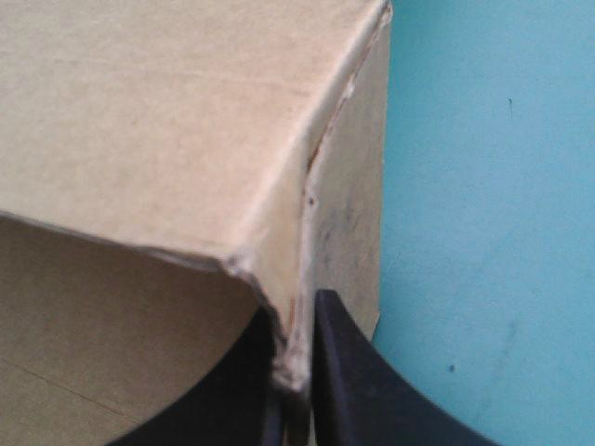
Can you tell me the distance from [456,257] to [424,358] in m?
0.060

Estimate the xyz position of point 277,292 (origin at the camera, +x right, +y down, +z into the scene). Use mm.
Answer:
(-3, 16, 80)

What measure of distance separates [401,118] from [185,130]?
0.248m

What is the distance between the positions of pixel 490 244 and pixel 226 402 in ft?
0.767

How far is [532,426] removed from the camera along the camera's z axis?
230 millimetres

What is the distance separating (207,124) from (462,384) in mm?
217

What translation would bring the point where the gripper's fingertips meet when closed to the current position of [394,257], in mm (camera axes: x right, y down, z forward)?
(58, 2, 156)

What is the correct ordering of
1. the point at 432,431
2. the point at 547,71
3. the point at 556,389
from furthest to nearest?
the point at 547,71 > the point at 556,389 > the point at 432,431

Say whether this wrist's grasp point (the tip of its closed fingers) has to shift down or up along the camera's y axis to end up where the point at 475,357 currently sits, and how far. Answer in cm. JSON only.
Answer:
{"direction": "down", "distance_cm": 5.1}

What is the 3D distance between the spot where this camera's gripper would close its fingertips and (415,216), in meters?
0.180

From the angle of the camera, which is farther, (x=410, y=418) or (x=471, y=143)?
(x=471, y=143)

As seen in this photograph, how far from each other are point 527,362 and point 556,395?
0.019 m

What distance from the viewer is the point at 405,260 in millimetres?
276

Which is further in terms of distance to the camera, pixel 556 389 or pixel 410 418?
pixel 556 389

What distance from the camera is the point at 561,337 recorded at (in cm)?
24.2

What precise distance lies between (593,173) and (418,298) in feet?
0.412

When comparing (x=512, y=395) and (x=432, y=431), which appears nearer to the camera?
(x=432, y=431)

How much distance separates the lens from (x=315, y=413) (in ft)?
0.310

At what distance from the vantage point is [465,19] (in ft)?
1.104

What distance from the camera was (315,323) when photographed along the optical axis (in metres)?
0.100

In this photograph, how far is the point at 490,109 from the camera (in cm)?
30.2

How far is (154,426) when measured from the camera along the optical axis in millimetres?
62

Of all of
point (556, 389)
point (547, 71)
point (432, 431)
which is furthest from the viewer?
point (547, 71)

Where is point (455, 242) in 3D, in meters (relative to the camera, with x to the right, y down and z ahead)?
(0.094, 0.025, 0.273)

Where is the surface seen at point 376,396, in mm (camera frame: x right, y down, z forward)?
(13, 31, 73)

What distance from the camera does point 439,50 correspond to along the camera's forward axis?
1.086 ft

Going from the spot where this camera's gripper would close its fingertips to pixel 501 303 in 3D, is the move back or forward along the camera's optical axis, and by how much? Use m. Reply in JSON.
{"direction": "forward", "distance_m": 0.133}
